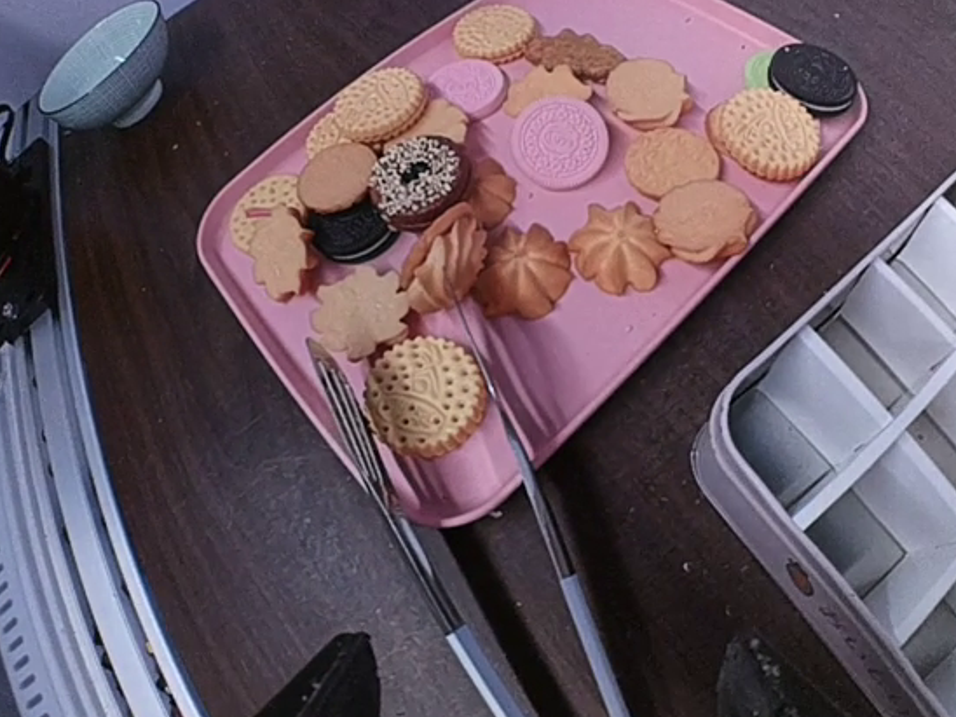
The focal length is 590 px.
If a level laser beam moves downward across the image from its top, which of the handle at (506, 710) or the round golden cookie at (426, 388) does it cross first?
the round golden cookie
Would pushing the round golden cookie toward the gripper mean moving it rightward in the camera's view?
yes
